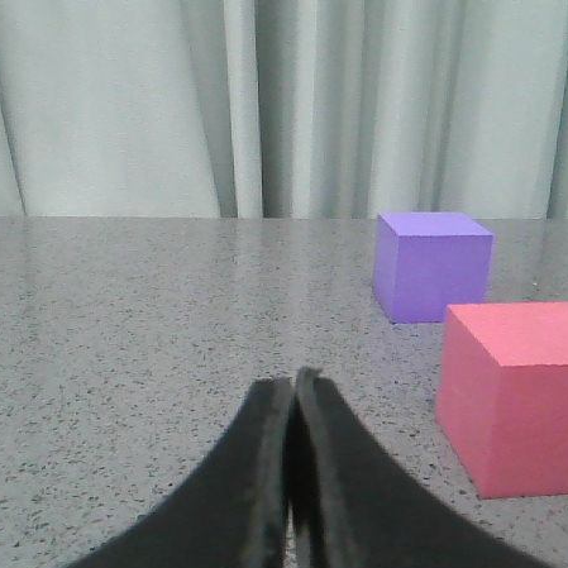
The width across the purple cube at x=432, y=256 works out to 7.8 cm.
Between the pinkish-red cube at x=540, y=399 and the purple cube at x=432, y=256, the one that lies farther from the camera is the purple cube.
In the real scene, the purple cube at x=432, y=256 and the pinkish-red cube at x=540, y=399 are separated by 16.7 cm, point to point.
